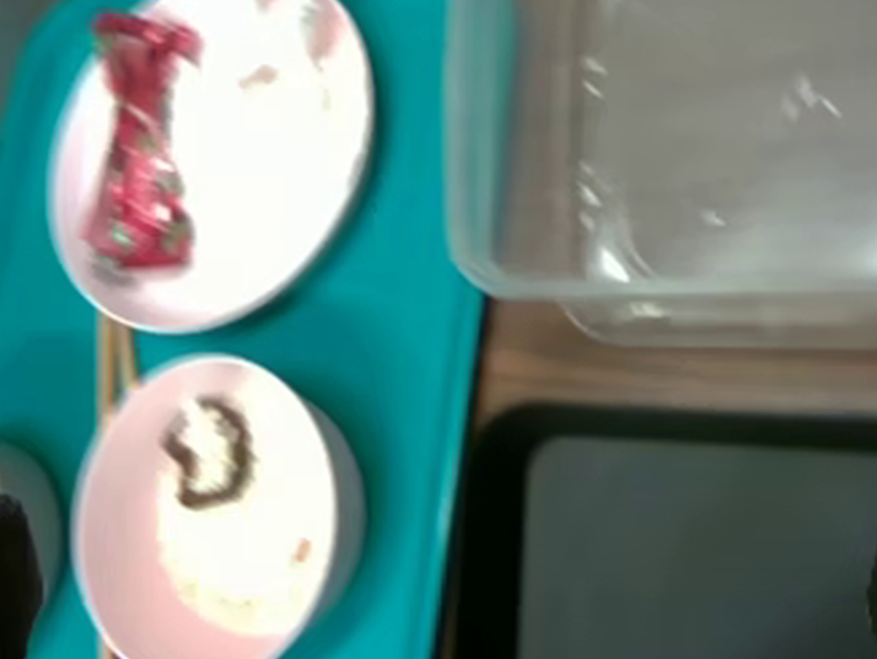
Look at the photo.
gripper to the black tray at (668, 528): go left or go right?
right
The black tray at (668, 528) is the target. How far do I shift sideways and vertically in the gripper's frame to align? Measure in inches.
3 to the right / 6 down
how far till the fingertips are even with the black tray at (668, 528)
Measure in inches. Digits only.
6
